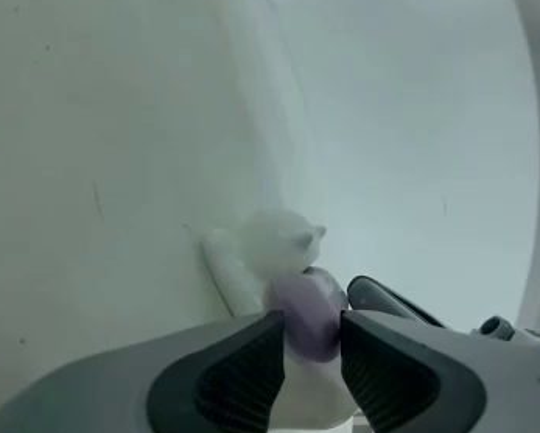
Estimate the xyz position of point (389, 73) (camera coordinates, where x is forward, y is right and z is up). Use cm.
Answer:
(40.8, 24.9, 30.6)

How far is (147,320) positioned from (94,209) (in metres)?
0.06

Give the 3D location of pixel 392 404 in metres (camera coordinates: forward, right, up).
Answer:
(0.071, 0.045, -0.075)

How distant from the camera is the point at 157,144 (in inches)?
4.97

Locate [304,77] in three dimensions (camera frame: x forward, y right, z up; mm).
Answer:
(468, 70, 311)

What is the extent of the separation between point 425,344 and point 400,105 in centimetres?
51.6

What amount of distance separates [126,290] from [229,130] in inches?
5.87

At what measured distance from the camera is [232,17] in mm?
226

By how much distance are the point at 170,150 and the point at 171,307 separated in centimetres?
8.9

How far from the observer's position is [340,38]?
16.01 inches

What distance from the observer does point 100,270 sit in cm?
9.0

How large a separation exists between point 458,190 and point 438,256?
19.7 cm

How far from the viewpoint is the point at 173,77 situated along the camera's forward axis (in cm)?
13.9

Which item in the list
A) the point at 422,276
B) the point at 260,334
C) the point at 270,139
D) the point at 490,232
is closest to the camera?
the point at 260,334

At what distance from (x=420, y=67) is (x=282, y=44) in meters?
0.30

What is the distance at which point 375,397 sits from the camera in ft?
0.27

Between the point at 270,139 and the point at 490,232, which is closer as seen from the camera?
the point at 270,139

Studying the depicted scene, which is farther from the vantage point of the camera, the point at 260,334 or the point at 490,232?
the point at 490,232

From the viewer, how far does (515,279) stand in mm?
489

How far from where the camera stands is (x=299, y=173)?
0.36 m

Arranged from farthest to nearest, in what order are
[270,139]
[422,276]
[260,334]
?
[422,276] > [270,139] > [260,334]

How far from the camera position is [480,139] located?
1.287 ft

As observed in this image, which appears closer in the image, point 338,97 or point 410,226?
point 338,97
